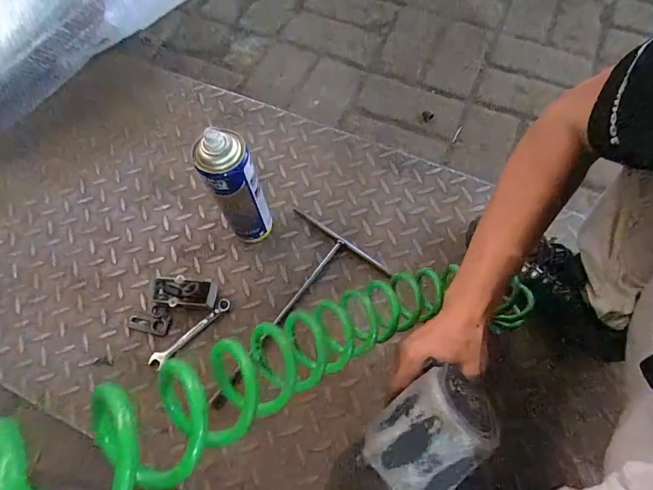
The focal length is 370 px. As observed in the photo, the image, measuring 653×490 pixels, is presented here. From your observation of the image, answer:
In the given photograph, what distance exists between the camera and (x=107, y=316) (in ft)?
1.833

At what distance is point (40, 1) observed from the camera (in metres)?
0.614

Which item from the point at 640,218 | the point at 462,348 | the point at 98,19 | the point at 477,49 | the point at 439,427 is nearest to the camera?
the point at 439,427

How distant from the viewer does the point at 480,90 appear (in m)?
0.725

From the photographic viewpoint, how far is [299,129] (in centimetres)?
68.1

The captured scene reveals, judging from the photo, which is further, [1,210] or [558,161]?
[1,210]

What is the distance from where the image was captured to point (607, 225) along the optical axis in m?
0.388

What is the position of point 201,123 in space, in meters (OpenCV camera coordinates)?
(-0.240, -0.234, 0.706)

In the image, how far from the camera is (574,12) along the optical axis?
780mm

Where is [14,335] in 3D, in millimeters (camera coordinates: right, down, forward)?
(-470, 136, 552)

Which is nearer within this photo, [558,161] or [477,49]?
[558,161]

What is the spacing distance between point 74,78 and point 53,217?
271 mm

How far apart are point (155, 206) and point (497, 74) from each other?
697mm

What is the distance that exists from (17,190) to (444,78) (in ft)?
2.820

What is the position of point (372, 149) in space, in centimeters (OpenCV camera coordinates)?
(8.4, -17.4, 66.8)

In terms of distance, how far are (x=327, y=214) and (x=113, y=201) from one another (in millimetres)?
367

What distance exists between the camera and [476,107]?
71.5 centimetres

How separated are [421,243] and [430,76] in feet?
1.298

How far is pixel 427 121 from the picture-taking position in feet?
2.282

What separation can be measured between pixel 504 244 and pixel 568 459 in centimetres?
34.7

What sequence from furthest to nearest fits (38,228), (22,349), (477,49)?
(477,49) > (38,228) > (22,349)

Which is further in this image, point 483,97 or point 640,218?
point 483,97

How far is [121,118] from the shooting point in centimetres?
72.1
